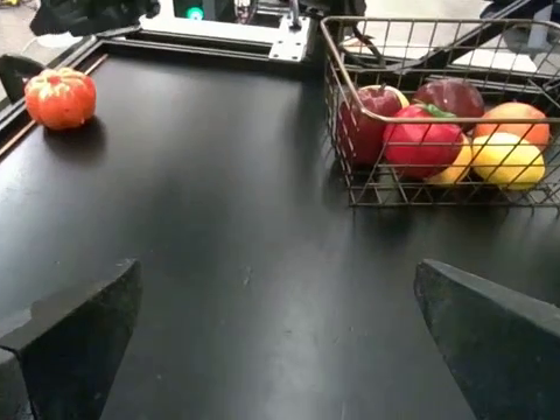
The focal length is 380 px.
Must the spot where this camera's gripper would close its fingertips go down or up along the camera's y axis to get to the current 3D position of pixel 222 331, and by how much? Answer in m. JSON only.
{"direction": "down", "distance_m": 0.075}

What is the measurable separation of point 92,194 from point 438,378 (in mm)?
356

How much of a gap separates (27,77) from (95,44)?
5.68 inches

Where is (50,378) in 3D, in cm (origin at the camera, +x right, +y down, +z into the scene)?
(-4.0, 3.0, 6.2)

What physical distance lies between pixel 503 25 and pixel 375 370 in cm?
46.8

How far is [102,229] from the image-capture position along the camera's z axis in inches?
13.83

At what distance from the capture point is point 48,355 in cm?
6.2

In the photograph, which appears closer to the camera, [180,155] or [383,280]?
[383,280]

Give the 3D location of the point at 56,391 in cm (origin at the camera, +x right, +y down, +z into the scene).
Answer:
(-4.0, 3.3, 6.4)

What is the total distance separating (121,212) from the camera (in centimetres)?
36.8

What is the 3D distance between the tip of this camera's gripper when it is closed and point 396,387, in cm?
21.3

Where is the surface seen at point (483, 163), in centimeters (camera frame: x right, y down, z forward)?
(19.8, -4.5, 38.6)

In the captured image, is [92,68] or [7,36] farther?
[7,36]

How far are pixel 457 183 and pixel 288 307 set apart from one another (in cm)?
21.8

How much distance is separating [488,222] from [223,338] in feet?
0.956

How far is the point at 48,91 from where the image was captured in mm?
421

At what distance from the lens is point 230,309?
0.306m

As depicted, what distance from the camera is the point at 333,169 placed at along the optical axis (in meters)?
0.439

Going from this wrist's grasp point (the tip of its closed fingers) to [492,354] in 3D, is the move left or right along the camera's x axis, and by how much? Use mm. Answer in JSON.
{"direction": "right", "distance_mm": 43}

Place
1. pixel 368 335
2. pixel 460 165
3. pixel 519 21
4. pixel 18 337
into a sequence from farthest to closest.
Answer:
pixel 519 21
pixel 460 165
pixel 368 335
pixel 18 337

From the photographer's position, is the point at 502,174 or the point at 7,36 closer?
the point at 502,174

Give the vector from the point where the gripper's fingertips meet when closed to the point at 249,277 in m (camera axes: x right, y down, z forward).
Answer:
(-0.028, 0.038, 0.219)

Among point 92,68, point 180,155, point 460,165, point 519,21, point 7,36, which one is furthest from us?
point 7,36

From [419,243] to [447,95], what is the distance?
0.183 metres

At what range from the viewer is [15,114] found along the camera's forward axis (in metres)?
0.446

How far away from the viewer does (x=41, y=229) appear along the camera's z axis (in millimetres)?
345

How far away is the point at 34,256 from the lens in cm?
32.3
